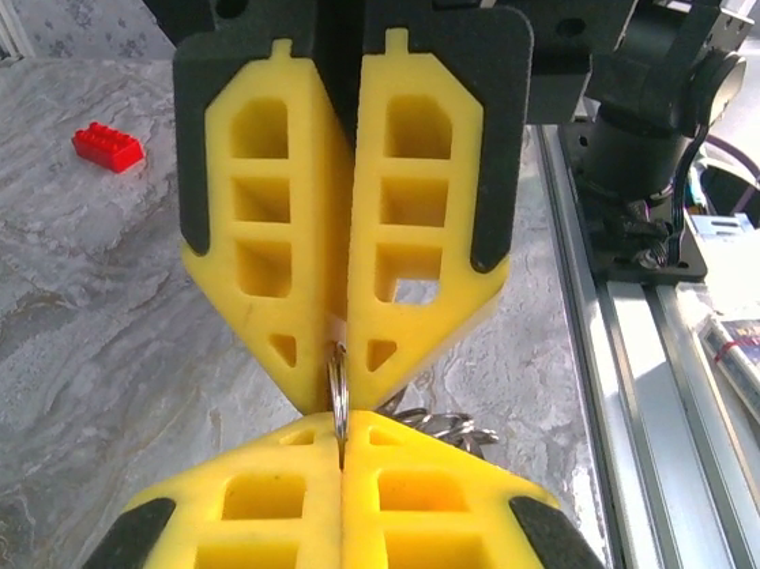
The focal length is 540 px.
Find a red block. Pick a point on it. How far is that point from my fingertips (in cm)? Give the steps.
Where the fingertips would meet: at (338, 444), depth ≈ 9.3 cm
Red block: at (98, 143), depth ≈ 48.5 cm
Ahead = object depth − fingertip depth = 48.5 − 9.3 = 39.2 cm
Right of the fingertips ≈ -21.3 cm
Down from the fingertips ≈ -12.6 cm
Straight-line distance = √(ahead² + right² + down²) = √(39.2² + (-21.3)² + (-12.6)²) = 46.4 cm
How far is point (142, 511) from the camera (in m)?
0.062
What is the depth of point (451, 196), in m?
0.085
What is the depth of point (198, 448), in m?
0.285
